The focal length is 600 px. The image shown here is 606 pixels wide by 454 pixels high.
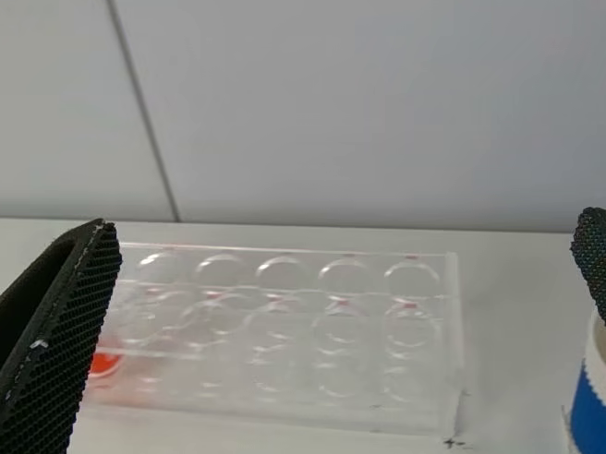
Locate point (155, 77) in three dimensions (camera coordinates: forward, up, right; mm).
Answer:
(422, 104, -102)

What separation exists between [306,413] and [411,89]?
22.2cm

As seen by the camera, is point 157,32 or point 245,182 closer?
point 157,32

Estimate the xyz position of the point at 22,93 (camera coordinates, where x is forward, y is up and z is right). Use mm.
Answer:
(444, 97, -206)

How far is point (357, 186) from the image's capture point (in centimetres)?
46.6

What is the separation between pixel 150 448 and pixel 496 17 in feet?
1.084

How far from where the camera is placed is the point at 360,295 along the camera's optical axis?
1.168ft

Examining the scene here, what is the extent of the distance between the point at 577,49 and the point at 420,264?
170mm

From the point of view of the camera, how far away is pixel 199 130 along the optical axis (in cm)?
44.8

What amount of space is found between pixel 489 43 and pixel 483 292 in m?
0.164

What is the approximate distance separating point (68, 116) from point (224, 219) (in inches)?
5.63

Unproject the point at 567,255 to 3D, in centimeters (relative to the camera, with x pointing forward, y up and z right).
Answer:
(43.7, -2.1, 19.2)

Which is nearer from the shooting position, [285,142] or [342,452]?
[342,452]

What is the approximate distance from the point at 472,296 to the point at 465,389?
0.076 m

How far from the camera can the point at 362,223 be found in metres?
0.489

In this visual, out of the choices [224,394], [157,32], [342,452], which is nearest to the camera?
[342,452]

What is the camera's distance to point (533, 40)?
1.236 ft

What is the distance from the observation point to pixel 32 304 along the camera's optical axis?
10.0 cm

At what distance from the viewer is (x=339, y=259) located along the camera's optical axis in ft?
1.171

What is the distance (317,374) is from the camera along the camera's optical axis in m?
0.370

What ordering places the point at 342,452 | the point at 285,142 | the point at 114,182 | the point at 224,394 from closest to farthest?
the point at 342,452
the point at 224,394
the point at 285,142
the point at 114,182

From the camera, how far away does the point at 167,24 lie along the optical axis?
39.5 cm

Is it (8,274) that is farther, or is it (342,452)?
(8,274)
